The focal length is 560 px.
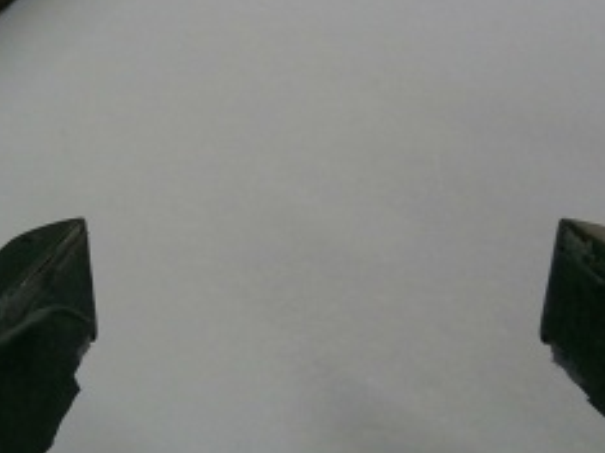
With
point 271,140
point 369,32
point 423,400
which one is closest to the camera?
point 423,400

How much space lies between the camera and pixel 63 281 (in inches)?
3.27

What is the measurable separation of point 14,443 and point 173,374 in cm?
13.1

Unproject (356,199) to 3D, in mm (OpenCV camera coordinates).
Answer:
(21, -11, 218)

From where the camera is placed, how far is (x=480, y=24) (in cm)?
25.0

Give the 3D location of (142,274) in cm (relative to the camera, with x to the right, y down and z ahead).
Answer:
(-6.4, 1.9, 22.2)

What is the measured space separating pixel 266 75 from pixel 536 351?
16.6 cm

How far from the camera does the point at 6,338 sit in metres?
0.067

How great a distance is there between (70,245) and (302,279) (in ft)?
0.415

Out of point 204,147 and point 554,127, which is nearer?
point 554,127

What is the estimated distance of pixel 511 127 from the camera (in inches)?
8.65

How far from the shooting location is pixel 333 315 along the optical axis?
19.7 cm

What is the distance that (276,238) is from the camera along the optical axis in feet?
0.712

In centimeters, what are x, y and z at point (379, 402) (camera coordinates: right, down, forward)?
(2.4, 5.5, 17.9)

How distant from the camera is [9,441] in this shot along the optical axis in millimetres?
68

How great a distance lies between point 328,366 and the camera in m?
0.188

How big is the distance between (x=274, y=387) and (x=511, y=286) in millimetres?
85

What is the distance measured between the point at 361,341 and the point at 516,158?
90 millimetres

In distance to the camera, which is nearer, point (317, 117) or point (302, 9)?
point (317, 117)

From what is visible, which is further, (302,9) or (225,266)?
(302,9)

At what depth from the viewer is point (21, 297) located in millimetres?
72

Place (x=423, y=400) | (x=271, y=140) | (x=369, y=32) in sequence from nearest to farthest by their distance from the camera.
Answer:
(x=423, y=400) → (x=271, y=140) → (x=369, y=32)

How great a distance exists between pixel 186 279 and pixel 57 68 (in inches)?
6.59
